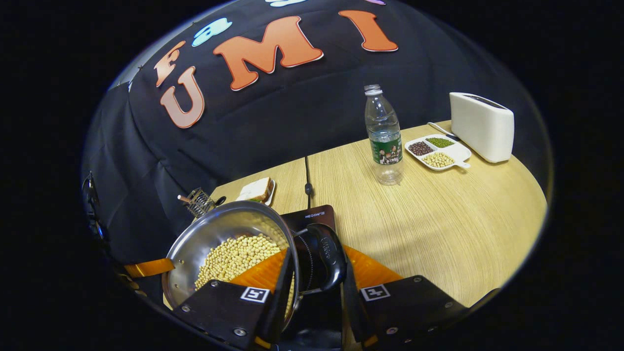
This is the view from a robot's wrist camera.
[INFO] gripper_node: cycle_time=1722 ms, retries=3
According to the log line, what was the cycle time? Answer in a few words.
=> 1722 ms
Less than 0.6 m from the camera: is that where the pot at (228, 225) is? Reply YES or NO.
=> YES
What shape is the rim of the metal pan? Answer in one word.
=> Round
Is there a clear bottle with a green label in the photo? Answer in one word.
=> Yes
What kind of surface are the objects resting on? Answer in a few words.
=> A light wooden table
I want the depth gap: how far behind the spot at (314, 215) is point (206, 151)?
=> About 0.309 m further away.
